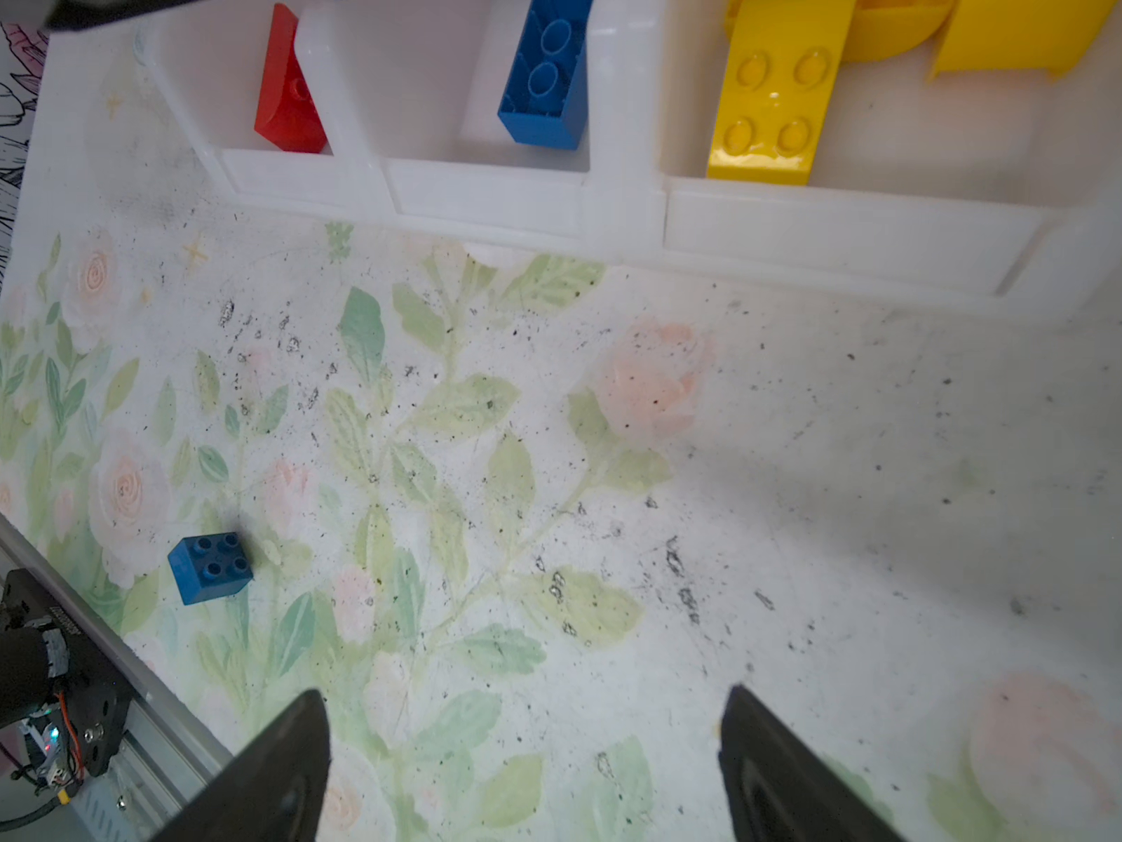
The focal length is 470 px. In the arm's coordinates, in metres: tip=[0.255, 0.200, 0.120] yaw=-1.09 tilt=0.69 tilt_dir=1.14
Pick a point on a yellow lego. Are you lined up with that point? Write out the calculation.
Yellow lego: pixel (786, 48)
Spot straight below the gripper: (640, 591)
Error right in the image: about 0.055 m
Error up in the image: about 0.164 m
Image right, in the arm's axes = (cos(yaw), sin(yaw)) = (cos(-1.09), sin(-1.09)) = (0.462, -0.887)
Image up, in the arm's axes = (-sin(yaw), cos(yaw)) = (0.887, 0.462)
Move = error right * image right + error up * image up = 0.055 * (0.462, -0.887) + 0.164 * (0.887, 0.462) = (0.171, 0.027) m
Goal = tip + move = (0.255, 0.200) + (0.171, 0.027) = (0.426, 0.227) m
Length of the move = sqrt(0.171^2 + 0.027^2) = 0.173 m
Lined up (within 0.02 m)? 0.173 >= 0.02, so no
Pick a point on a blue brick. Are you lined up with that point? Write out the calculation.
Blue brick: pixel (211, 568)
Spot straight below the gripper: (640, 591)
Error right in the image: about -0.243 m
Error up in the image: about -0.005 m, ignoring height (the point only appears above the landing spot because of the viewpoint)
Image right, in the arm's axes = (cos(yaw), sin(yaw)) = (cos(-1.09), sin(-1.09)) = (0.462, -0.887)
Image up, in the arm's axes = (-sin(yaw), cos(yaw)) = (0.887, 0.462)
Move = error right * image right + error up * image up = -0.243 * (0.462, -0.887) + (-0.005) * (0.887, 0.462) = (-0.117, 0.213) m
Goal = tip + move = (0.255, 0.200) + (-0.117, 0.213) = (0.138, 0.413) m
Length of the move = sqrt((-0.117)^2 + 0.213^2) = 0.243 m
Lined up (within 0.02 m)? 0.243 >= 0.02, so no
